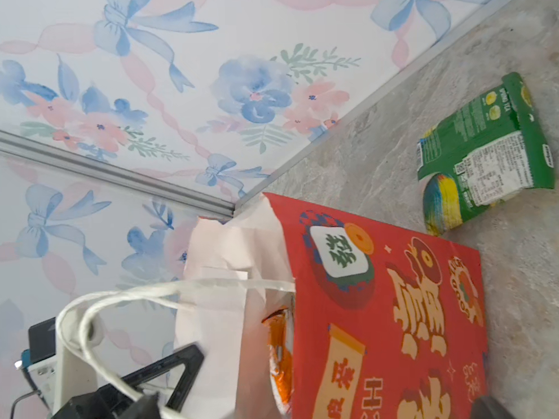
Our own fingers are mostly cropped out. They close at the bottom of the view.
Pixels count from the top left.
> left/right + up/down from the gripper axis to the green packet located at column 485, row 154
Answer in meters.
Move the gripper 0.179 m to the right and 0.048 m down.
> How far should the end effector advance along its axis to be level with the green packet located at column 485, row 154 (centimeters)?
Roughly 30.4 cm.
